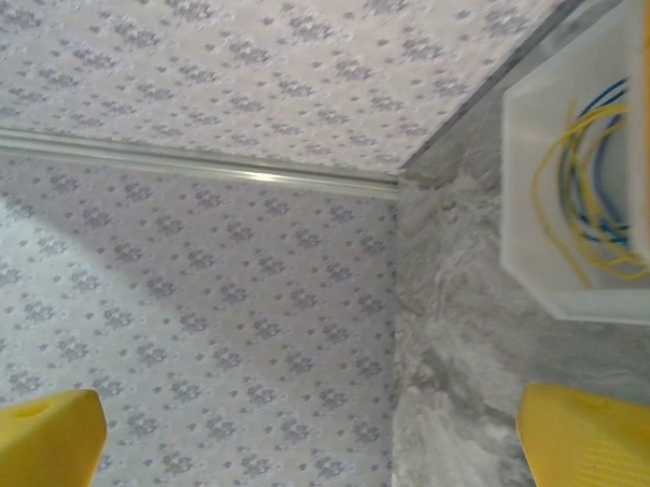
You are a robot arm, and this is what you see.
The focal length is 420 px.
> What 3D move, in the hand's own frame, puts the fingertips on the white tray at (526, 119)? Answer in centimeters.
17.1cm right, 2.5cm up, 26.6cm forward.
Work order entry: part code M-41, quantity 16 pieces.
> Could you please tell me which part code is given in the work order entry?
The part code is M-41.
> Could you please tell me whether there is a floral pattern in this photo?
Yes, there is.
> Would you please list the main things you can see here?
I can see a white container, blue and yellow strands, two yellow gripper fingers, floral-patterned walls, a metallic strip and a grey marbled surface.
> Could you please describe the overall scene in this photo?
The view looks along a grey, marbled surface beside walls covered in a pale floral pattern, with a shiny metallic strip running along one part. A white container holding coiled blue and yellow strands sits on the right. Two yellow gripper fingers show at the lower left and lower right edges.
